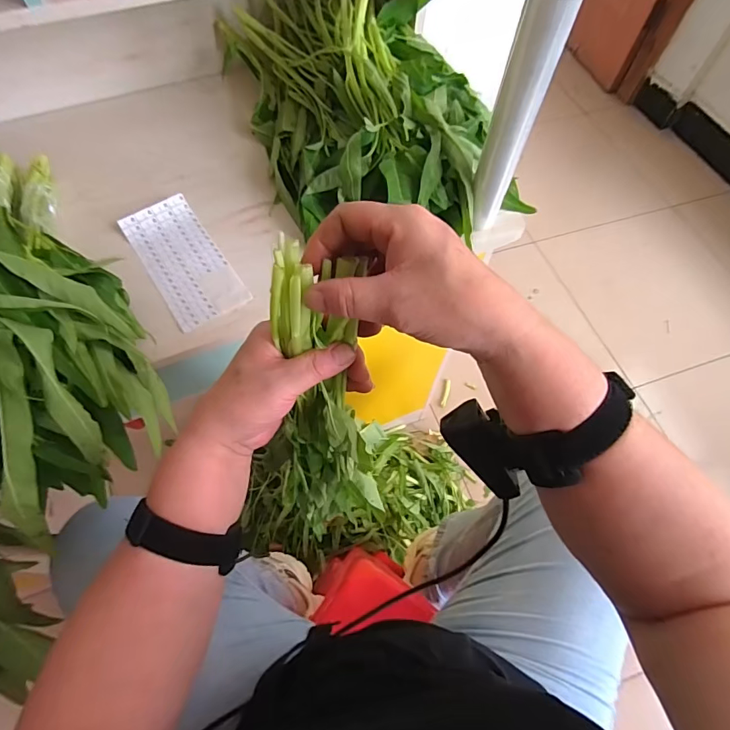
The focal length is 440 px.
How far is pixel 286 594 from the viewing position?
74.6 cm

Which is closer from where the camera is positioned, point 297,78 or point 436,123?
point 436,123

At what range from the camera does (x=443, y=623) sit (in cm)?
52.7

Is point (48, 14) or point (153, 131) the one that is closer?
point (48, 14)

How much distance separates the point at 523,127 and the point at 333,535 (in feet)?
2.853

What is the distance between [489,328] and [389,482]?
87.4 cm

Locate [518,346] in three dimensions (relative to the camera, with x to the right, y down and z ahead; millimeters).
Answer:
(81, -10, 232)

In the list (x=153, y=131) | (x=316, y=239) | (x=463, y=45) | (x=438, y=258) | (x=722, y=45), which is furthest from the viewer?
(x=722, y=45)

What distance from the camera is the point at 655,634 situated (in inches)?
10.31

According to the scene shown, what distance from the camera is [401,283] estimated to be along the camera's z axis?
9.19 inches

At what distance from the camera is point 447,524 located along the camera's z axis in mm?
830

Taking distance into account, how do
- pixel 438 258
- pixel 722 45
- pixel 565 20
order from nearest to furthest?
pixel 438 258 → pixel 565 20 → pixel 722 45

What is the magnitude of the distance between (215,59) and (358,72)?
0.947 ft

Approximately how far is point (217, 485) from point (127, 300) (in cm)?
29.9

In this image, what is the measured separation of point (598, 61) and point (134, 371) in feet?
7.701

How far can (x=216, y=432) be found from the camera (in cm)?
29.3

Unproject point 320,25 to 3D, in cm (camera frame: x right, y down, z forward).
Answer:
(-6.1, -45.8, 58.2)

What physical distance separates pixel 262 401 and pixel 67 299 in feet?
0.783

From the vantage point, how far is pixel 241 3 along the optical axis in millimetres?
625

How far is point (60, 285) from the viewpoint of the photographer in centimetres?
38.5

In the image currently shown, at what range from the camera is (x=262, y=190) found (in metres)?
0.578

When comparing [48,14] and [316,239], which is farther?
[48,14]

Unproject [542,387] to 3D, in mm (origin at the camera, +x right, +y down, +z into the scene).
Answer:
(95, 12, 236)
